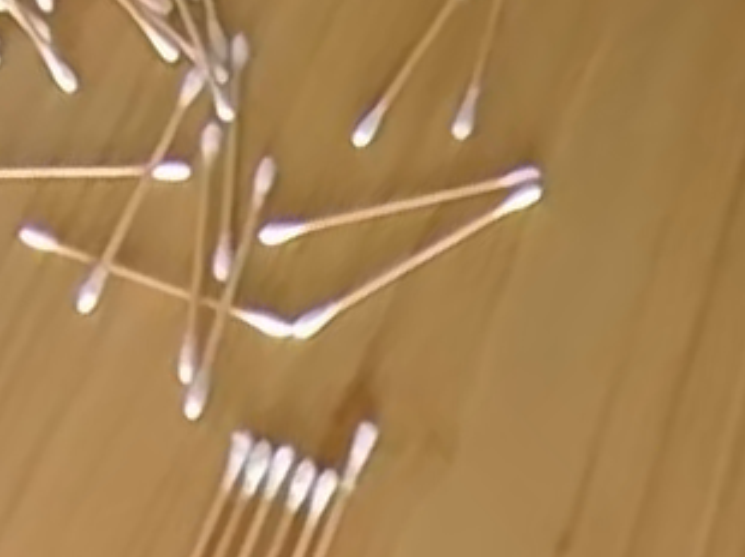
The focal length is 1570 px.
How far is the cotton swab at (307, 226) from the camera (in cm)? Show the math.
Edges: (262, 244), (540, 181)
True size ≈ 7.2 cm
Size in pixels = √((540 - 262)² + (244 - 181)²) = 285 px
Distance = focal length × true size / size in pixels = 1570 × 7.2 / 285 = 39.7 cm
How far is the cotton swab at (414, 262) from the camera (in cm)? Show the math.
Edges: (290, 336), (541, 187)
True size ≈ 7.2 cm
Size in pixels = √((541 - 290)² + (336 - 187)²) = 292 px
Distance = focal length × true size / size in pixels = 1570 × 7.2 / 292 = 38.7 cm
